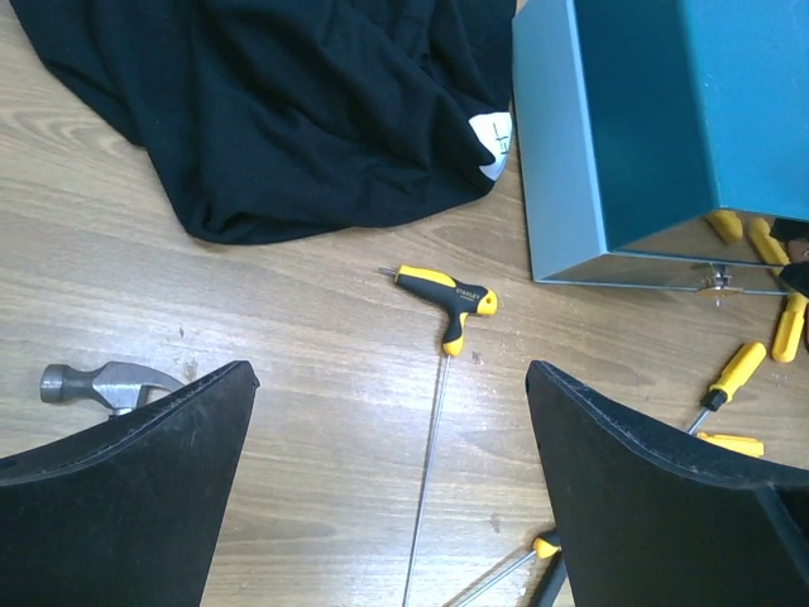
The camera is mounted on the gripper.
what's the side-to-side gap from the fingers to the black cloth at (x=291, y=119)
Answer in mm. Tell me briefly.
66 millimetres left.
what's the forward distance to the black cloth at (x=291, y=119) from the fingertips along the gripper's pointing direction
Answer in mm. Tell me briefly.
Close to 205 millimetres.
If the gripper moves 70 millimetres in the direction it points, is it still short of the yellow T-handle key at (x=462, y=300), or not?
yep
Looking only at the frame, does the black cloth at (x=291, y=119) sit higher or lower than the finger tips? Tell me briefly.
In the frame, the black cloth at (x=291, y=119) appears higher than the finger tips.
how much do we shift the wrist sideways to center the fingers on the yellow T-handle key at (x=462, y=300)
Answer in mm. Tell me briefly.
45 millimetres right, approximately.
